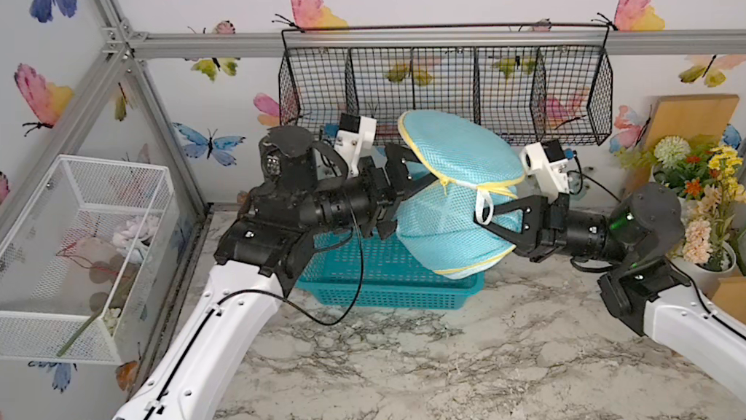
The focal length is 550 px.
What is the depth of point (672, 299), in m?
0.609
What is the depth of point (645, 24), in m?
0.961
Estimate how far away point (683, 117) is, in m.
1.027
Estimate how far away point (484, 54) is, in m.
0.953
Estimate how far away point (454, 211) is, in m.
0.662
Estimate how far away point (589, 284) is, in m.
1.101
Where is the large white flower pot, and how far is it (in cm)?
(688, 160), 99.8 cm
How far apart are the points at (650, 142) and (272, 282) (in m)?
0.808
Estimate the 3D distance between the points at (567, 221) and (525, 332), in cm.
44.7
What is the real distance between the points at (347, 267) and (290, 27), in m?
0.465
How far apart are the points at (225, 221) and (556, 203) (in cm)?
83.9
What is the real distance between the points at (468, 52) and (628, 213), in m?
0.497
